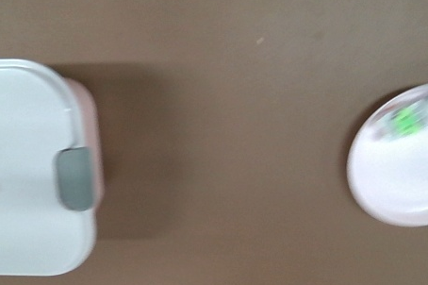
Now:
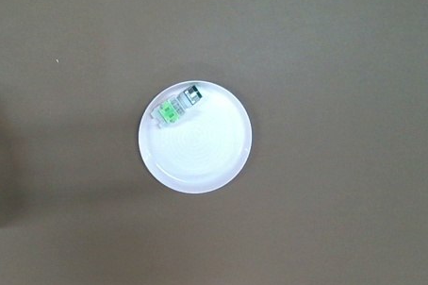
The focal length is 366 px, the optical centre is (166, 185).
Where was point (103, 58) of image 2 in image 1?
[324, 42]
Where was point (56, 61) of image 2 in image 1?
[259, 41]
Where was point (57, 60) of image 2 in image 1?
[262, 40]
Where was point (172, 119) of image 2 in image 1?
[407, 131]
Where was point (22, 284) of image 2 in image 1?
out of view
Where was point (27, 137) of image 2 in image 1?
[201, 134]
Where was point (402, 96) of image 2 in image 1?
out of view
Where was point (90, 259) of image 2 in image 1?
[248, 284]
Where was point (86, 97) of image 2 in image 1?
[289, 91]
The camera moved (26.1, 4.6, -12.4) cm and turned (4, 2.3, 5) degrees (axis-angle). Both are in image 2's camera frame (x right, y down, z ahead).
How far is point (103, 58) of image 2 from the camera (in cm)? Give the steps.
Match in image 1: (324, 42)
Lens distortion: small
Without the rotation = (324, 42) rotated by (-4, -2.3, -5) degrees = (292, 61)
Disparity in x = 292 - 103 = 189 px
Pixels from centre = 292 - 166 = 126 px
Depth = (focal length * move right - pixels from centre * move ahead) / disparity = (366 * 26.1 - 126 * (-12.4)) / 189 = (9552.6 - (-1562.4)) / 189 = 11115 / 189 = 58.8 cm
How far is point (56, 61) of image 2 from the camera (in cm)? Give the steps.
Match in image 1: (259, 41)
Lens distortion: small
Without the rotation = (259, 41) rotated by (-4, -2.3, -5) degrees = (230, 64)
Disparity in x = 230 - 56 = 174 px
Pixels from centre = 230 - 166 = 64 px
Depth = (focal length * move right - pixels from centre * move ahead) / disparity = (366 * 26.1 - 64 * (-12.4)) / 174 = (9552.6 - (-793.6)) / 174 = 10346.2 / 174 = 59.5 cm
